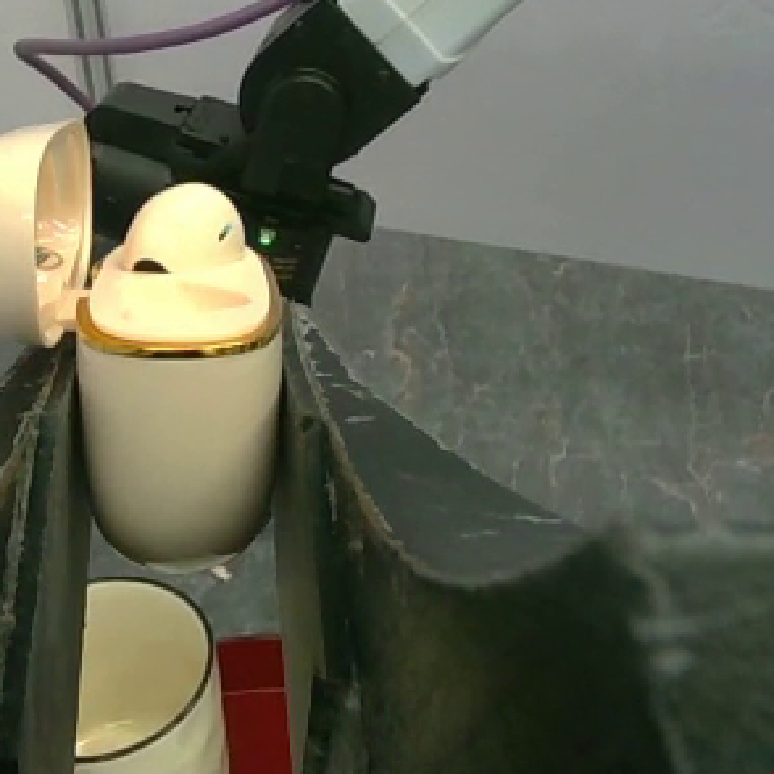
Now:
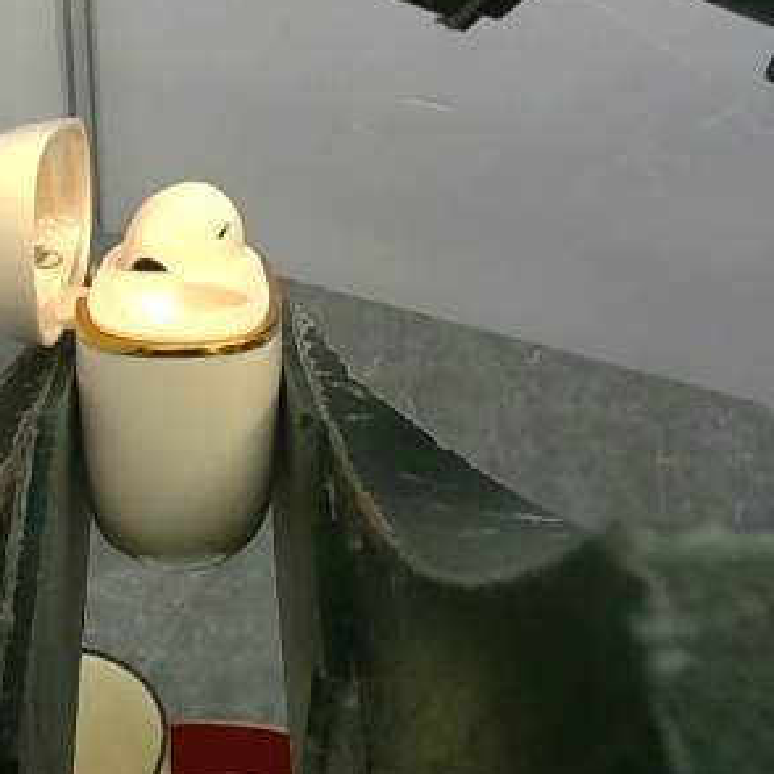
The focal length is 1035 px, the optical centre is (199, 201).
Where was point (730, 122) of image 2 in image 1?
[734, 16]
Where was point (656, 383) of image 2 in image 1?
[682, 282]
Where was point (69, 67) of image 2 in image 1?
[79, 32]
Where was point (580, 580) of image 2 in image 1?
on the gripper
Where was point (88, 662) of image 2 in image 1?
[136, 588]
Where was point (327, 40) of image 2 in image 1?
out of view
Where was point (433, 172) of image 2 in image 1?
[444, 97]
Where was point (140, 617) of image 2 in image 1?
hidden
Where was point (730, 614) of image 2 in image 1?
on the gripper
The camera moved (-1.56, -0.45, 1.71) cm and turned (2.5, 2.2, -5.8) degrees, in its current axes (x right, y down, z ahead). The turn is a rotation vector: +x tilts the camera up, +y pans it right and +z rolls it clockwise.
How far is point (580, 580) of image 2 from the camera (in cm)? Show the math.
Match in image 1: it moves with the camera, so can't triangulate
Estimated depth ≈ 3.9 cm
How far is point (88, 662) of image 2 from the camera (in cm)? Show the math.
Match in image 1: (136, 588)
Lens distortion: small
With the camera's turn undone = (136, 588) rotated by (-2.5, -2.2, 5.8) degrees = (53, 631)
Shift in x = 53 - 88 = -35 px
Pixels from centre = 53 - 199 = -146 px
Depth = (focal length · move right - pixels from centre · move ahead) / shift = (1035 · (-1.56) - (-146) · 1.71) / (-35) = (-1614.6 - (-249.66)) / (-35) = -1364.94 / (-35) = 39.0 cm
